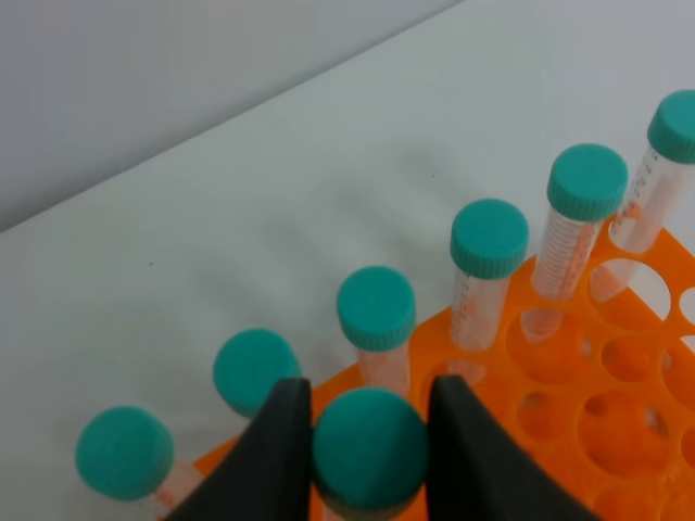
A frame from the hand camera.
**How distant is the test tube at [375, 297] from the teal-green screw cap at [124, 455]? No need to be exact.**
7 cm

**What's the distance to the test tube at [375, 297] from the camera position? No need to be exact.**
17 cm

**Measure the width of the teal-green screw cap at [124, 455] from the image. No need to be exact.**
2 cm

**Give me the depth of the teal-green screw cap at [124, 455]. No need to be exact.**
15 cm

